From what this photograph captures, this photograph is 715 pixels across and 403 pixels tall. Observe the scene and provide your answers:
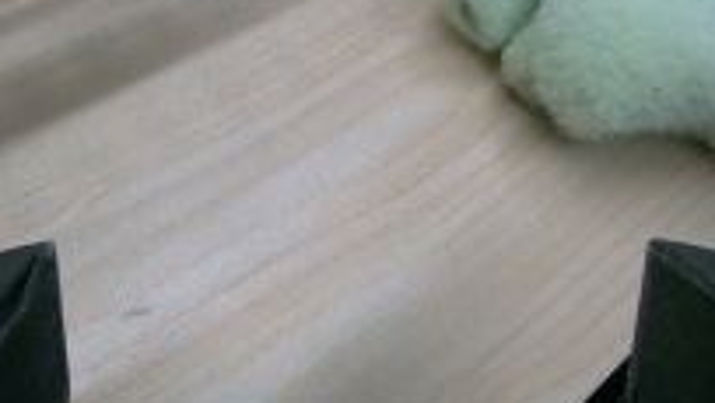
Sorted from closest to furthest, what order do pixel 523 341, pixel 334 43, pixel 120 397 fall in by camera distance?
pixel 120 397 < pixel 523 341 < pixel 334 43

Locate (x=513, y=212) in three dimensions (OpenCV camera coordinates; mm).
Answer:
(30, 2, 153)

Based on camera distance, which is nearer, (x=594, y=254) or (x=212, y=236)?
(x=212, y=236)

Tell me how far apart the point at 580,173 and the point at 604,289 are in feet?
0.086

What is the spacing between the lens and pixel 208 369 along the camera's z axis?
119 mm

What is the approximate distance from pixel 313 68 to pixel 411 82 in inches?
0.84

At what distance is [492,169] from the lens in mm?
157

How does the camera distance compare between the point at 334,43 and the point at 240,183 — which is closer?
the point at 240,183

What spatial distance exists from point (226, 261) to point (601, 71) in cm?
7.9

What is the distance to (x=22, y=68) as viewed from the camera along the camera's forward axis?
139 mm

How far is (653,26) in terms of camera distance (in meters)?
0.150

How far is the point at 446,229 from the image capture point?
0.480 ft

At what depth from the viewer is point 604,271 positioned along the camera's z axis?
151 mm

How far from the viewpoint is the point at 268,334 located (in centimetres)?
12.5

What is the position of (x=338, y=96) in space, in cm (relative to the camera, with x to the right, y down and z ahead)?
(-0.4, -2.1, 15.6)

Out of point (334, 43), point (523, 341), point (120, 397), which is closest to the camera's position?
point (120, 397)

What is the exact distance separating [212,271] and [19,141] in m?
0.042

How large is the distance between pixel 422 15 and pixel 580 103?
44 millimetres

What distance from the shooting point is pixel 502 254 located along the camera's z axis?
0.147 meters

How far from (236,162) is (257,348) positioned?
0.120ft

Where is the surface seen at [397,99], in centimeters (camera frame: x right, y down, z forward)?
(0.8, -2.1, 16.0)

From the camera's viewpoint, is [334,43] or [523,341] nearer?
[523,341]

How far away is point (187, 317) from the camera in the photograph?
0.403 ft
